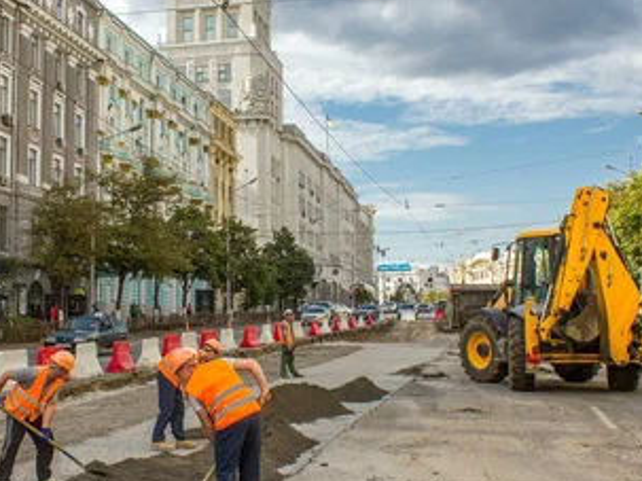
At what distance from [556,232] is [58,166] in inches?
1532

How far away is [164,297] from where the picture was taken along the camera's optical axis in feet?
238

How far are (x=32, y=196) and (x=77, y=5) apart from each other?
1319cm

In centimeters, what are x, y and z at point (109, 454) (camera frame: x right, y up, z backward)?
(-242, -245, -1125)

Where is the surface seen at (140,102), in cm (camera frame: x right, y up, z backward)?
(-1213, 927, -6630)

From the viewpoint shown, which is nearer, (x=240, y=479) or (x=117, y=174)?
(x=240, y=479)

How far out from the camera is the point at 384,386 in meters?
21.3

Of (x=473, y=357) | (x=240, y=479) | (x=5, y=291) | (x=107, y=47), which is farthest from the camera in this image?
(x=107, y=47)

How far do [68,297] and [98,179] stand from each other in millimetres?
7567

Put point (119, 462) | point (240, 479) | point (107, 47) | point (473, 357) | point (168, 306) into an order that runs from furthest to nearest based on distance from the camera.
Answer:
point (168, 306), point (107, 47), point (473, 357), point (119, 462), point (240, 479)

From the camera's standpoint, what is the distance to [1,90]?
48.0 metres

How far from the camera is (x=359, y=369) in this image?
89.4ft

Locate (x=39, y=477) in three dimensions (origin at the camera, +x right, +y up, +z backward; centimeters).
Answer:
(-256, -216, -891)

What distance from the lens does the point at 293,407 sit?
597 inches

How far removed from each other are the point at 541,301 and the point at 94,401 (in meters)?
8.40

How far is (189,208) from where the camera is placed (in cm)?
6288

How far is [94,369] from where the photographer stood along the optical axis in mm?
22743

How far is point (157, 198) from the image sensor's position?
5140cm

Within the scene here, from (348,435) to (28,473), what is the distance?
15.1ft

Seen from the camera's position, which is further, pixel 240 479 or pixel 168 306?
pixel 168 306

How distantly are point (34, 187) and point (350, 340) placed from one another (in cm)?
1792

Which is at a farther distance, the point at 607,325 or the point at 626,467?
the point at 607,325

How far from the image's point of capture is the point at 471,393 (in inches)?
752
